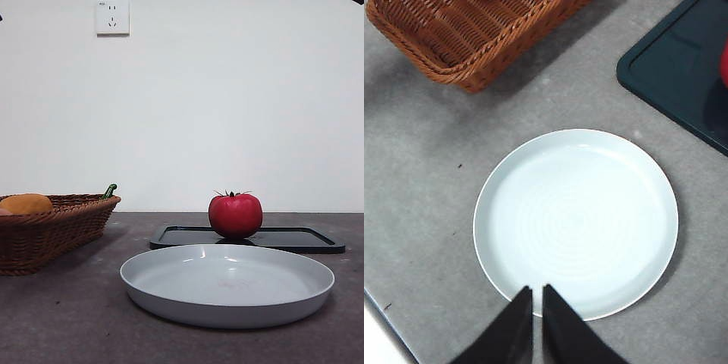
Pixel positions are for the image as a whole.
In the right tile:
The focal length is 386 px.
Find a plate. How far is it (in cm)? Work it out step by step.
Location: (511, 258)
Edge pixels: (474, 208), (677, 237)
Size in the image = √((677 - 474)² + (237 - 208)²) = 205 px
Physical size ≈ 18.6 cm
Depth = focal length · physical size / size in the image = 386 · 18.6 / 205 = 35.0 cm
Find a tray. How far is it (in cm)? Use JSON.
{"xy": [684, 77], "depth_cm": 40.1}
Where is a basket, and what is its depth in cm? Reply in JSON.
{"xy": [468, 35], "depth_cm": 48.0}
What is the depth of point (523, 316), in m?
0.099
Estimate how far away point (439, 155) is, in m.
0.430
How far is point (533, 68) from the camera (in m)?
0.450
